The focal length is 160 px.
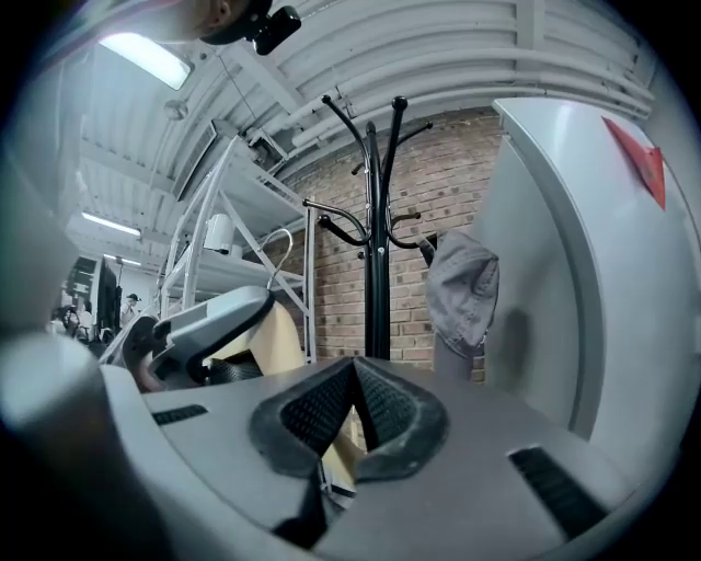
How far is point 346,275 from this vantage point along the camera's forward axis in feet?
3.026

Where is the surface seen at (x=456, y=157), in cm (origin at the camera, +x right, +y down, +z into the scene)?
(59.7, -69.2, 73.1)

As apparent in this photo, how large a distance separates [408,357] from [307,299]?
0.594 m

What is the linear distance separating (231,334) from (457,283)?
0.834ft

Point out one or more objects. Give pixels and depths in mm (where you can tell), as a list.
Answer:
- black coat rack (377, 274): 314 mm
- grey cabinet (548, 274)
- metal hook (290, 247)
- hanger (273, 336)

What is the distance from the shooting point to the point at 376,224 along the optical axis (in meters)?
0.309

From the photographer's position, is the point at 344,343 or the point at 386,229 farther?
the point at 344,343

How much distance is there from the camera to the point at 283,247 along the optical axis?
1.217m

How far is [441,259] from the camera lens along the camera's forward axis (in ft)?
0.737

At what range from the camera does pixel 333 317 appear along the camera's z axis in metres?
0.913

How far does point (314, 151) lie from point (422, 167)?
3.389 ft

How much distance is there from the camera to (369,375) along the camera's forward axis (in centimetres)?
8.9

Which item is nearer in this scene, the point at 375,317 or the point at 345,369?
the point at 345,369

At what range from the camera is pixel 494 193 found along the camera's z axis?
11.44 inches

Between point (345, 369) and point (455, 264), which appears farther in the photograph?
point (455, 264)

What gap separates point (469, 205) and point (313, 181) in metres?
1.115

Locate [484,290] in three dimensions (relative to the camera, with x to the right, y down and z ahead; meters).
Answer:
(0.188, 0.018, 0.198)

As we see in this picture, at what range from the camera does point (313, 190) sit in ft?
3.899
